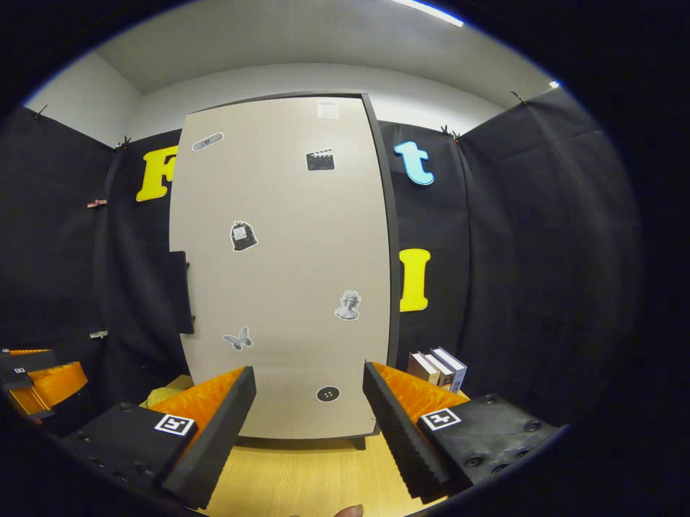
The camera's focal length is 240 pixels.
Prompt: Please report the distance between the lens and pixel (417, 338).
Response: From where the picture was taken, pixel (417, 338) is about 1.059 m away.

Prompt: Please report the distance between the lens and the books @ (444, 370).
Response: From where the picture was taken, the books @ (444, 370) is about 0.509 m away.

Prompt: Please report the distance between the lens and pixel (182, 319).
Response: From where the picture was taken, pixel (182, 319) is about 0.320 m away.

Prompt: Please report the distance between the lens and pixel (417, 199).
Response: From where the picture was taken, pixel (417, 199) is about 1.085 m away.

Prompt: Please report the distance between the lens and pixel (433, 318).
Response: From where the picture was taken, pixel (433, 318) is about 1.077 m away.

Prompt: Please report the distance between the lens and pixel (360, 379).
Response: From where the picture was taken, pixel (360, 379) is about 0.366 m away.

